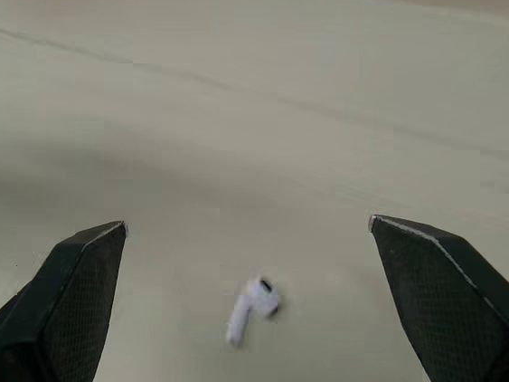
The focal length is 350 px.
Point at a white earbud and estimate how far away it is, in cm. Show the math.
Location: (259, 297)
Endpoints: (228, 326), (273, 287)
Span in the image = sqrt((273 - 228)^2 + (326 - 287)^2) = 60 px
Real span ≈ 2.7 cm
Depth = focal length * real span / span in the image = 350 * 2.7 / 60 = 15.8 cm
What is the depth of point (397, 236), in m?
0.090
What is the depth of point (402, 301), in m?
0.086
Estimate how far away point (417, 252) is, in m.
0.081
